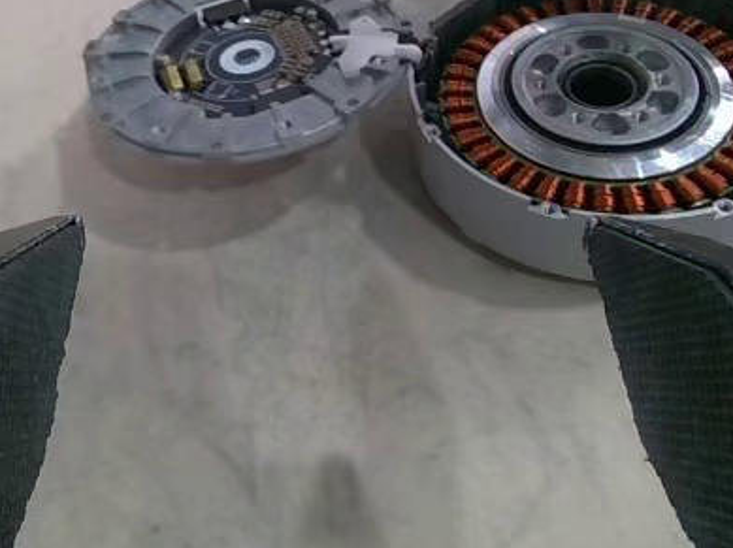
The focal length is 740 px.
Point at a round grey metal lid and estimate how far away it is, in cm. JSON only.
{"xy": [251, 61], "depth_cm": 21.3}
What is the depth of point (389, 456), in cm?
15.9
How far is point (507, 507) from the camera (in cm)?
14.8
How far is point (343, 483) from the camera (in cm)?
15.8
